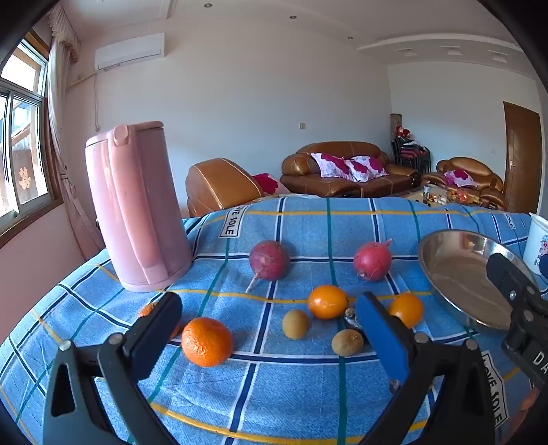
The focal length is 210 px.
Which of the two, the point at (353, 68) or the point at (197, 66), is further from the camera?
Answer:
point at (353, 68)
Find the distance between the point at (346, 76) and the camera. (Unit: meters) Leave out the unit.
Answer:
2.62
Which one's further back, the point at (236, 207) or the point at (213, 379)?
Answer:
point at (236, 207)
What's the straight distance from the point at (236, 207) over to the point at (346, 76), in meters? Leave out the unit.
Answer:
3.72
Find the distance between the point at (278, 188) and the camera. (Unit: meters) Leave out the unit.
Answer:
1.91
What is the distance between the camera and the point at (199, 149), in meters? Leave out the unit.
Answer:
2.12
